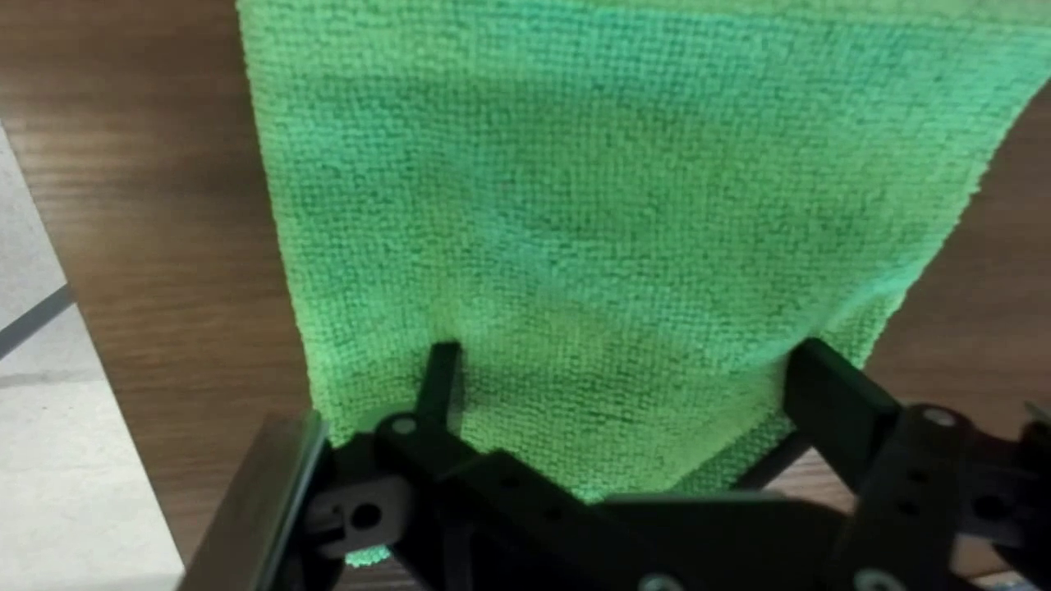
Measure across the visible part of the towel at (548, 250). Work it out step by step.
True span ≈ 15.5 cm
Opposite edges: (281, 250), (937, 250)
Span in pixels = 937 - 281 = 656 px
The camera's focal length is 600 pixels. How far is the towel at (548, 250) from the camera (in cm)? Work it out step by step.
Depth = focal length · true span / span in pixels = 600 · 15.5 / 656 = 14.2 cm
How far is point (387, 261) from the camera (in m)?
0.14
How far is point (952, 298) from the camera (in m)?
0.16
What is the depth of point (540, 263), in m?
0.14
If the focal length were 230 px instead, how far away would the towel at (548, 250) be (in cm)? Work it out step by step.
Depth = focal length · true span / span in pixels = 230 · 15.5 / 656 = 5.4 cm
